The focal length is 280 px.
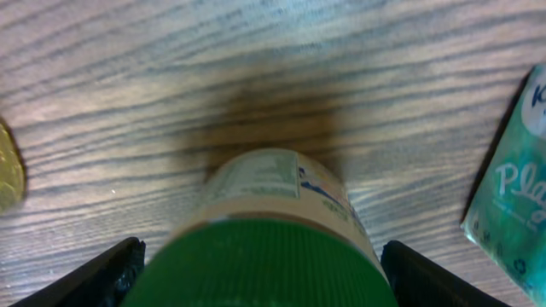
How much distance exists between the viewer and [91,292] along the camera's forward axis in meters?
0.068

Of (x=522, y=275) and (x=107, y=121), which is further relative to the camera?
(x=107, y=121)

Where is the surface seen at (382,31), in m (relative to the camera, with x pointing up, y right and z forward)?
(0.046, 0.043, 0.105)

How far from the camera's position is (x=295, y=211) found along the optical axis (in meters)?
0.074

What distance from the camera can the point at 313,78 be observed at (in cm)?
11.1

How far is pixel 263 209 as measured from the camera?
0.240 ft

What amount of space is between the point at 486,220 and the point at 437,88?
56 millimetres

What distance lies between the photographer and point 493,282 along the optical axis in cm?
13.2

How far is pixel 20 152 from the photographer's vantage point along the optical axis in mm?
126

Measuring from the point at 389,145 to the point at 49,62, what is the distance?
147 mm

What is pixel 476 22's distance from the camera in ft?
0.337

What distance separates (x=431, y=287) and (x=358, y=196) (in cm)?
5.8

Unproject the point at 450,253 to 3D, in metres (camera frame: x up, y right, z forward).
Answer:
(-0.048, 0.085, 0.129)

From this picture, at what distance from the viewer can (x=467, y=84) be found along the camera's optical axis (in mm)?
109

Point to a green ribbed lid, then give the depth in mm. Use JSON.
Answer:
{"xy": [265, 247], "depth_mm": 61}

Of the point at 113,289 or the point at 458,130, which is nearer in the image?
the point at 113,289

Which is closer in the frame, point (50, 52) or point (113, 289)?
point (113, 289)

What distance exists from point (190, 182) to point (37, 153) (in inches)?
2.83
